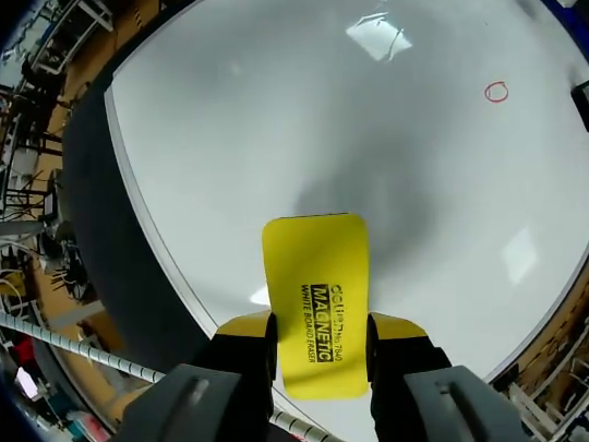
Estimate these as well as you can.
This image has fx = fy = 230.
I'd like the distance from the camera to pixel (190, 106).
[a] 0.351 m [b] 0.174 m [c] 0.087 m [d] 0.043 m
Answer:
b
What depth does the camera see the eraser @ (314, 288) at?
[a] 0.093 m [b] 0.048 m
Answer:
a
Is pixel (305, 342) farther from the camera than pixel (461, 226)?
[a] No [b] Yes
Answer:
a
